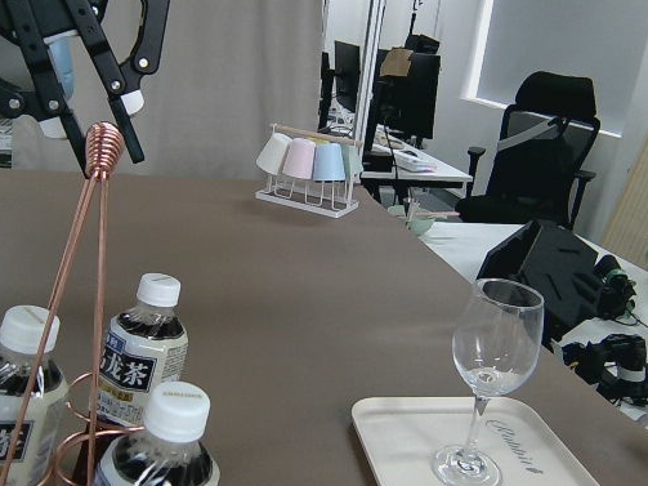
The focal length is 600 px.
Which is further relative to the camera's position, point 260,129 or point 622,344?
point 260,129

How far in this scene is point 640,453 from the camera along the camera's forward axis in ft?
2.237

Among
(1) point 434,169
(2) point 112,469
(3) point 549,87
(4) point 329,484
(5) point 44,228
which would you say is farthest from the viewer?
(3) point 549,87

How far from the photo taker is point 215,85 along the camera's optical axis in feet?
6.911

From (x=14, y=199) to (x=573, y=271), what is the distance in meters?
1.141

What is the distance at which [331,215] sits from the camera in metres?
1.399

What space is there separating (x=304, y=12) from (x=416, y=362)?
1.625 metres

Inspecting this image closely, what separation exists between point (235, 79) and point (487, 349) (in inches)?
70.08

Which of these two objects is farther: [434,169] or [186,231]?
[434,169]

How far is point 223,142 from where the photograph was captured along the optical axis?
2174mm

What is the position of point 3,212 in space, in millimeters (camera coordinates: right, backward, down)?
(-648, -1174, -62)

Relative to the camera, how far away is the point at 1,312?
2.628 ft

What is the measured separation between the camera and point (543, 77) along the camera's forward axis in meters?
3.336

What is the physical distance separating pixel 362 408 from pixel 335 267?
44.4 centimetres

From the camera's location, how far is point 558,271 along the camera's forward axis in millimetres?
1099

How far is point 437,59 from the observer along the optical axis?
7.531ft

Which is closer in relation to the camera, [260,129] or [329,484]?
[329,484]

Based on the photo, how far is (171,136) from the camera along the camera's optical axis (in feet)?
6.959

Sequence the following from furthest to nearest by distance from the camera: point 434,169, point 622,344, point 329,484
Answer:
point 434,169
point 622,344
point 329,484

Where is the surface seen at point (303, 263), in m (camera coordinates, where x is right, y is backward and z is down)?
(-0.039, -1.104, 0.038)

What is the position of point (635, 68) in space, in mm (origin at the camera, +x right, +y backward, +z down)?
(1698, -3309, -950)

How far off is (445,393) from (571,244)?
561 millimetres

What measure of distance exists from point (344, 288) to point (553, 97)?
278.3 cm
